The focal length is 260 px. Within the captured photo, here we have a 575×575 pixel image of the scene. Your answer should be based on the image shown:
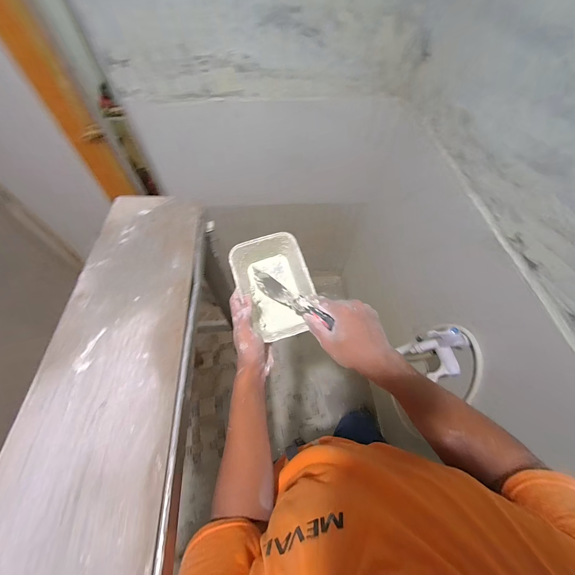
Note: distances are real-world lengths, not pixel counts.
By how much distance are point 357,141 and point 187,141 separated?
2.106 ft

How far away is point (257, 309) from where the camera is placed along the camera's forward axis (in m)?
0.480

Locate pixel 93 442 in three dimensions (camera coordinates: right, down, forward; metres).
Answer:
(-0.251, 0.201, 0.333)

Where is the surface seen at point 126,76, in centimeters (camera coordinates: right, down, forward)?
(-50.2, -65.9, 80.0)

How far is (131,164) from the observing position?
0.971 m

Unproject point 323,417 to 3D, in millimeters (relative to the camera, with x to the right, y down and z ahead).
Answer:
(188, 681, 1346)

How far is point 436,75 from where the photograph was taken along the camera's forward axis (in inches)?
28.02

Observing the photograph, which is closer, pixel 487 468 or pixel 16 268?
pixel 487 468

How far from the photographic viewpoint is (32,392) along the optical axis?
14.12 inches

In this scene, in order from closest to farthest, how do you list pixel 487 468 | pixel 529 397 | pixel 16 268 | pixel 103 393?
pixel 487 468, pixel 103 393, pixel 529 397, pixel 16 268

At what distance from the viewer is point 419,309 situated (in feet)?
2.884

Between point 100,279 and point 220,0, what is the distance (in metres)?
0.806

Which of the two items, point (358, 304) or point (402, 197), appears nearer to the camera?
point (358, 304)

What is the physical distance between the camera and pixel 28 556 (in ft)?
0.896

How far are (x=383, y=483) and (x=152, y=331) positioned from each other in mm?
391

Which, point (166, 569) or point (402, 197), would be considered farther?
point (402, 197)

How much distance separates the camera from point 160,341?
1.375ft

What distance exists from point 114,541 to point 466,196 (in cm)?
91.2

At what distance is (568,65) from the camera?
1.383ft

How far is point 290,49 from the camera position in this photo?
786 mm

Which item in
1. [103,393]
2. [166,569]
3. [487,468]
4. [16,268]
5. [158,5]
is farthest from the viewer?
[16,268]

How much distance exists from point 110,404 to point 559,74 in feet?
2.906

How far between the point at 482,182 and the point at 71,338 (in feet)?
2.916
